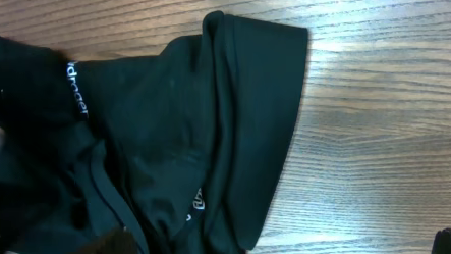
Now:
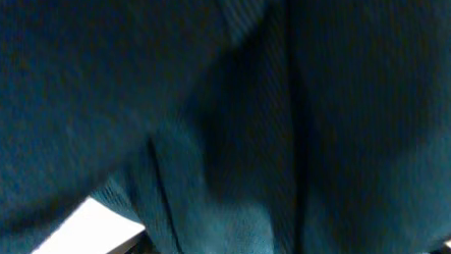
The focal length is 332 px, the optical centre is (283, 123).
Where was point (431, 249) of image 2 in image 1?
on the gripper
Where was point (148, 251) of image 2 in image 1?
on the gripper
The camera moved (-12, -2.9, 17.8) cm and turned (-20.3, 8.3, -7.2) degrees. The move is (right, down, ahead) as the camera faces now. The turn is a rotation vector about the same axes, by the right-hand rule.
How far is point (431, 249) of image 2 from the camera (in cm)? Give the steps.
Same point in image 1: it moves with the camera, so can't triangulate
Depth by eye ≈ 7.5 cm
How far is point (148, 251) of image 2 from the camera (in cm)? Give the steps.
Same point in image 1: it moves with the camera, so can't triangulate
Depth by eye ≈ 8.2 cm
